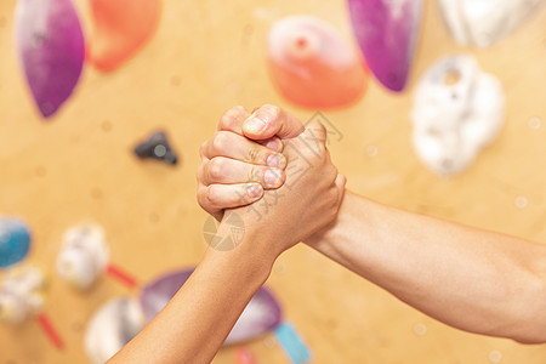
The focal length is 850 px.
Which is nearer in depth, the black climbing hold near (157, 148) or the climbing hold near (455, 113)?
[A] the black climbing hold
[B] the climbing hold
[B]
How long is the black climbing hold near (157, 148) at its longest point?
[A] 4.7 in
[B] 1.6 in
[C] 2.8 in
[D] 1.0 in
[A]
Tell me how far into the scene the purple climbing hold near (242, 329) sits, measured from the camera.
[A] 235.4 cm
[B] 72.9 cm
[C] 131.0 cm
[A]
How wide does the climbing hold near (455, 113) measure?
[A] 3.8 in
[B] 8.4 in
[B]
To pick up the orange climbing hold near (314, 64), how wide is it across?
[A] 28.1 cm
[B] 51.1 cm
[A]
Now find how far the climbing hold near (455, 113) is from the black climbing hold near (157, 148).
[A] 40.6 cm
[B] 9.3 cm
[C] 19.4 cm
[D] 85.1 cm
[D]
